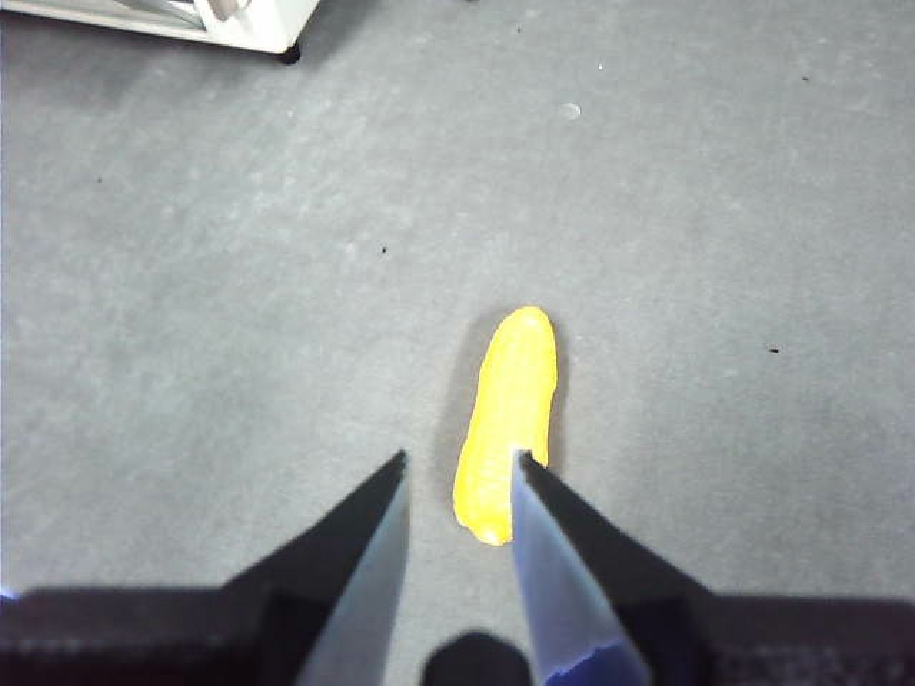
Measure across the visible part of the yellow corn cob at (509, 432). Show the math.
Real size ≈ 13.1 cm
Edge pixels: (484, 541), (538, 308)
Size in the image = √((538 − 484)² + (541 − 308)²) = 239 px
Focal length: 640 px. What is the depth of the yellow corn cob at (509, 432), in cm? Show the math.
Distance from the camera = focal length × real size / size in the image = 640 × 13.1 / 239 = 35.1 cm
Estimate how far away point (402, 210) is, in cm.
43.9
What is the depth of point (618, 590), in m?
0.080
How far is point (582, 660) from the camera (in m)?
0.085
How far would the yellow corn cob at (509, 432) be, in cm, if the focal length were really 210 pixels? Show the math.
Distance from the camera = focal length × real size / size in the image = 210 × 13.1 / 239 = 11.5 cm
